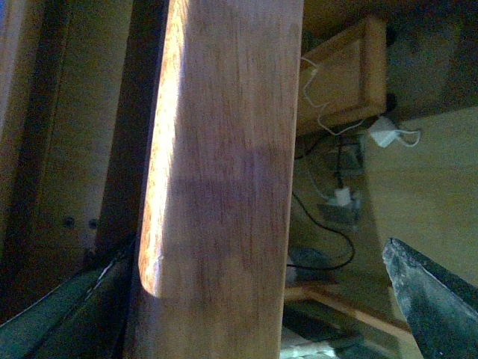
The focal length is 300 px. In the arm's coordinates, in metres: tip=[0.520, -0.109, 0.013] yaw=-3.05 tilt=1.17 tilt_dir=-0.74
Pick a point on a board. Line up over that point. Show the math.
Board: at (224, 172)
Spot straight below the gripper: right of the picture
Error right in the picture ≈ 0.015 m, after correcting for the viewing angle (in raw pixels, the point is left of the landing spot)
Error up in the picture ≈ 0.019 m
Picture right, in the arm's axes = (cos(yaw), sin(yaw)) = (cos(-3.05), sin(-3.05)) = (-0.996, -0.091)
Picture up, in the arm's axes = (-sin(yaw), cos(yaw)) = (0.091, -0.996)
Move = error right · picture right + error up · picture up = 0.015 · (-0.996, -0.091) + 0.019 · (0.091, -0.996) = (-0.013, -0.020) m
Target = tip + move = (0.520, -0.109) + (-0.013, -0.020) = (0.507, -0.129) m
Length of the move = √((-0.013)² + (-0.020)²) = 0.024 m
Lined up before the move (within 0.02 m)? 0.024 ≥ 0.02, so no
